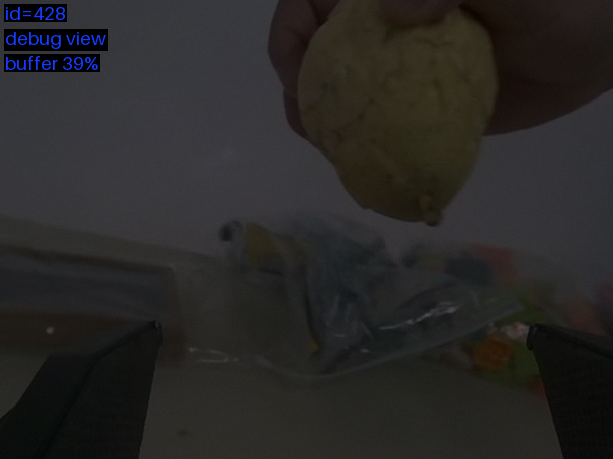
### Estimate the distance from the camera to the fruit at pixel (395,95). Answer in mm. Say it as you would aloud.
one hundred fifty-four millimetres

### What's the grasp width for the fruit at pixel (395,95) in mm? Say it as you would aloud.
sixty-one millimetres

